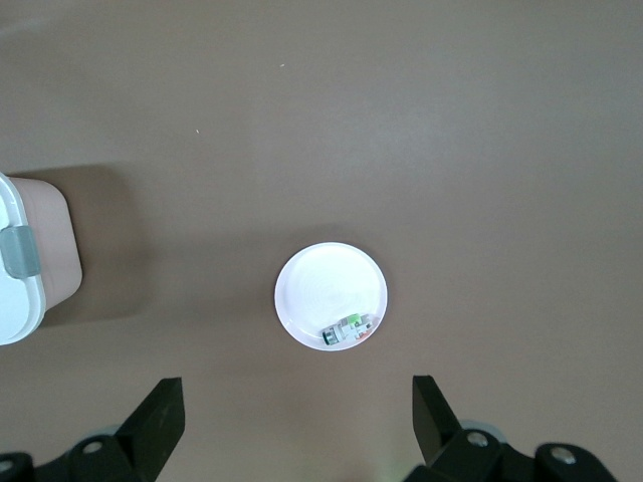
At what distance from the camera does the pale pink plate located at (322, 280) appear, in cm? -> Somewhere near 64.3 cm.
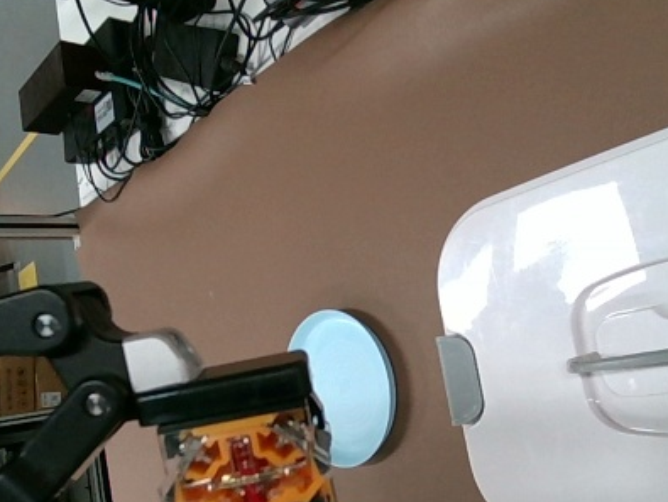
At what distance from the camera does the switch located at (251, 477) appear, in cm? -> Somewhere near 19.6 cm.
